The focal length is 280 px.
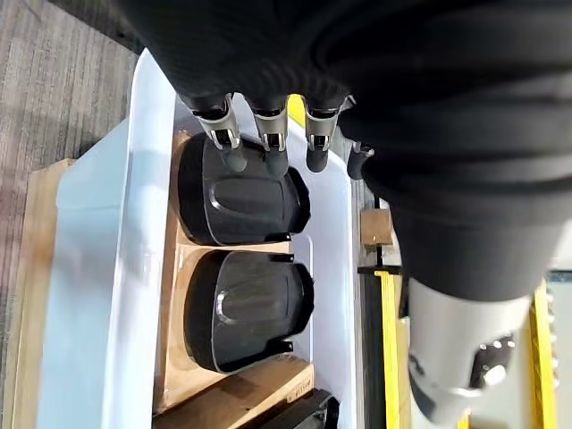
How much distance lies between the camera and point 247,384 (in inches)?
14.35

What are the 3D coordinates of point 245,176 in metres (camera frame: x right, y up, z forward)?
(-0.063, 0.074, 0.378)

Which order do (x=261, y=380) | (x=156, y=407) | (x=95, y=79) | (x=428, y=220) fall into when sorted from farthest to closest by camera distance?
(x=95, y=79) → (x=261, y=380) → (x=156, y=407) → (x=428, y=220)

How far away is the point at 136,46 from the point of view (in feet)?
2.193

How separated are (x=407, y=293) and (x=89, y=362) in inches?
12.57

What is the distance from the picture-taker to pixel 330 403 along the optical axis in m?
0.452

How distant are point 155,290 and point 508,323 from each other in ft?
0.652

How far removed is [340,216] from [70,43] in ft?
2.083

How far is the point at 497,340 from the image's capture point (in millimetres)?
64

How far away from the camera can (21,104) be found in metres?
0.485

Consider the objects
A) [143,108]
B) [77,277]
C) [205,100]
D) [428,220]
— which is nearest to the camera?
[428,220]

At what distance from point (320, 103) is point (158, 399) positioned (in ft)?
0.949

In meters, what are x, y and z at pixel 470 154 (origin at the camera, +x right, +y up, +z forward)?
(0.031, 0.013, 0.049)

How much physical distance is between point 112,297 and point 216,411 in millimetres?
194

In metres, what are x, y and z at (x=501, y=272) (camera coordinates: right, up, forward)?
(0.042, -0.008, 0.057)

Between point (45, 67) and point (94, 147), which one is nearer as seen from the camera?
point (94, 147)

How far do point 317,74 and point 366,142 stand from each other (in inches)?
0.88

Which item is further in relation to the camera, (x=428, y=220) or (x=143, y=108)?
(x=143, y=108)

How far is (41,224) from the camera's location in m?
0.422

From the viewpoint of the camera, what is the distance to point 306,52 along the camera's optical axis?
0.206 feet

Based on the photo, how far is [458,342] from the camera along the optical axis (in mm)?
67

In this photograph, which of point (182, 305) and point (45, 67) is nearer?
point (182, 305)

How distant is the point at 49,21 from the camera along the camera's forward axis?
52.3 centimetres
